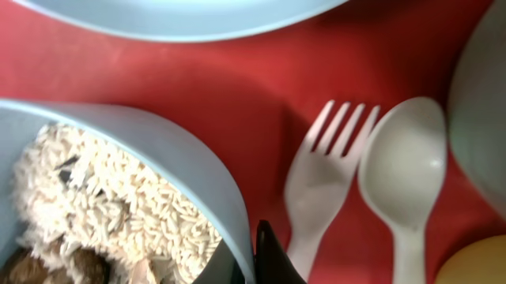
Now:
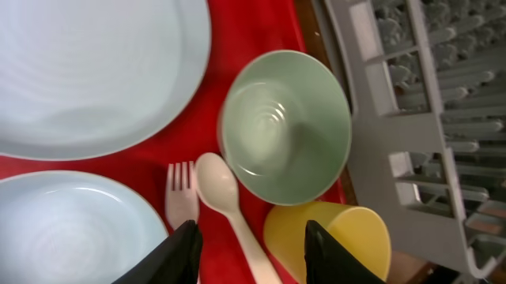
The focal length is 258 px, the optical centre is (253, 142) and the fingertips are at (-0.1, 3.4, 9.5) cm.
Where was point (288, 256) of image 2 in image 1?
out of view
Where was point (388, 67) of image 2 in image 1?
out of view
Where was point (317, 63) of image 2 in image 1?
out of view
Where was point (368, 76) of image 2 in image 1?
out of view
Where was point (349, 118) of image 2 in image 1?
out of view
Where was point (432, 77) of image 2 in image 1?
out of view
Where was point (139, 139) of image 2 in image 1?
[279, 19]
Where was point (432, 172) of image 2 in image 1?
out of view
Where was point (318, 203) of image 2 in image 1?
out of view
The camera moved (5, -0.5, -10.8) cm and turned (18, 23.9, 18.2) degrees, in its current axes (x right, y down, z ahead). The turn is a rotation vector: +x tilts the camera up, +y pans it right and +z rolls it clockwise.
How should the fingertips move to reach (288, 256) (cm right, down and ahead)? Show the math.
Same point in image 1: out of view, so can't triangulate
Depth ≈ 19.2 cm
Right of the camera = (x − centre x) × depth / focal length = (288 − 253) × 19.2 / 258 = 2.6 cm
Down from the camera = (y − centre y) × depth / focal length = (256 − 142) × 19.2 / 258 = 8.5 cm
From the fingertips = (right, down, depth) − fingertips = (2.6, 8.5, 19.2) − (-0.1, 3.4, 9.5) = (2.7, 5.1, 9.7) cm
Between the fingers? no
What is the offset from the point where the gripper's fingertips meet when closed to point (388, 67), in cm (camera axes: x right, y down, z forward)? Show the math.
Same point in image 1: out of view, so can't triangulate
Depth ≈ 21.8 cm
Right of the camera ≈ 11.6 cm
Down from the camera ≈ -6.5 cm
From the fingertips = (right, down, depth) − fingertips = (11.6, -6.5, 21.8) − (-0.1, 3.4, 9.5) = (11.7, -9.9, 12.3) cm
Between the fingers? no
